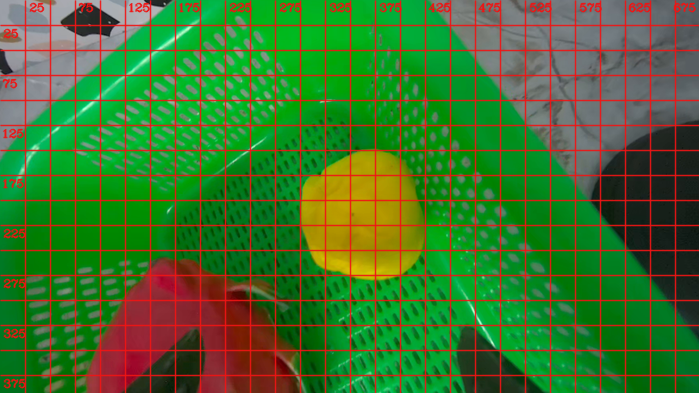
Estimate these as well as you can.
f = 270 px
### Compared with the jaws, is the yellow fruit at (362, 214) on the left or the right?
Right

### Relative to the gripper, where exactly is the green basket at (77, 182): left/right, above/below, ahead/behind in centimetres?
16 cm left, then 1 cm up, then 10 cm forward

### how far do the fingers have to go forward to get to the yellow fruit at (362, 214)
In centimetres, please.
6 cm

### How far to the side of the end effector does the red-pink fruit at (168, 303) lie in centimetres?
8 cm left

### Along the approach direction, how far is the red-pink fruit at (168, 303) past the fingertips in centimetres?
3 cm

